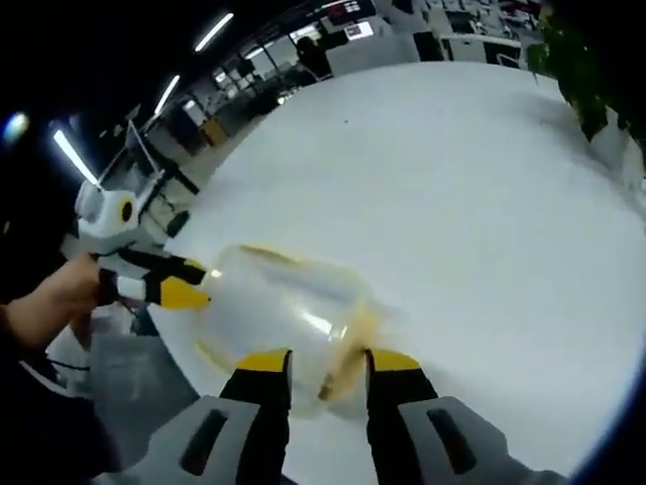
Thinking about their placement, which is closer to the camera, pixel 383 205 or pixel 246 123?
pixel 383 205

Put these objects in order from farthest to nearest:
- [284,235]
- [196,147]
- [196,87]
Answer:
1. [196,147]
2. [196,87]
3. [284,235]

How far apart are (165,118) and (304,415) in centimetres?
638.7

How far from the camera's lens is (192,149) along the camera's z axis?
4418 millimetres

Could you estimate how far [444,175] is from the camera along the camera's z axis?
0.242 metres

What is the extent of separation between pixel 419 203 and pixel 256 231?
9.91 inches

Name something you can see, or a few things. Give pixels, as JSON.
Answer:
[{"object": "container", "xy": [283, 303]}]

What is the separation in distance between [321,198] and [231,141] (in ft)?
15.358

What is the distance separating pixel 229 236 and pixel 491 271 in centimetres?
40.5

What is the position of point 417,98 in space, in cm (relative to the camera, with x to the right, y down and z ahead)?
(21.8, -36.0, 38.5)

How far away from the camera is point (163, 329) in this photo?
333mm

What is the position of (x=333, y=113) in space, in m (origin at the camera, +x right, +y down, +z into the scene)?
(0.020, -0.368, 0.499)

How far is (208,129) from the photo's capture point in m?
3.982

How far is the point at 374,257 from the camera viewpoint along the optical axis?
0.744 feet

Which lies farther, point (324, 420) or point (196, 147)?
point (196, 147)

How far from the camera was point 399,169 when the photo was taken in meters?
0.281

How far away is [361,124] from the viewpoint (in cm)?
39.8

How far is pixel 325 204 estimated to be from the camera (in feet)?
0.996
